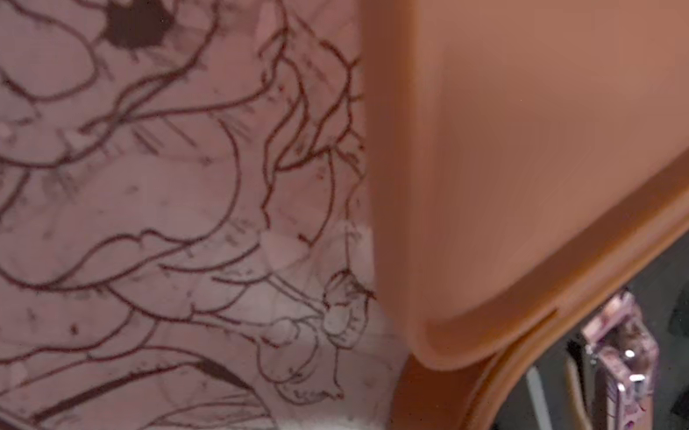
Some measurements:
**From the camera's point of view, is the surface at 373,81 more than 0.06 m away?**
yep

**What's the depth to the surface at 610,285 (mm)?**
around 104 mm

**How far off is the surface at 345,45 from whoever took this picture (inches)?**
around 3.7 in

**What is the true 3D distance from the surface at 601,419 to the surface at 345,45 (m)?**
around 0.081 m

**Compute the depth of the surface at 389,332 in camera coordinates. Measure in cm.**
around 10.8 cm

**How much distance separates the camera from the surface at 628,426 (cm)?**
around 11.4 cm

